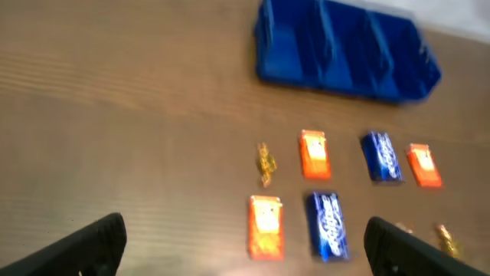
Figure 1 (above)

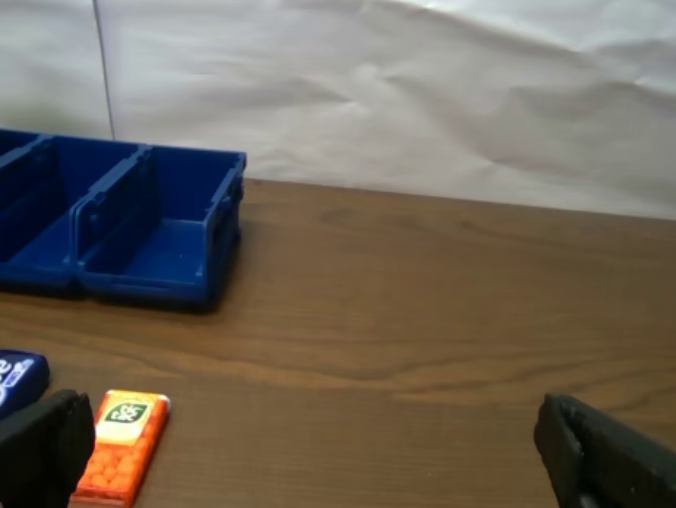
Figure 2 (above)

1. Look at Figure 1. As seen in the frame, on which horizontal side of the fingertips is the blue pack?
right
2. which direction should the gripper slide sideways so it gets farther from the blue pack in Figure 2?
right
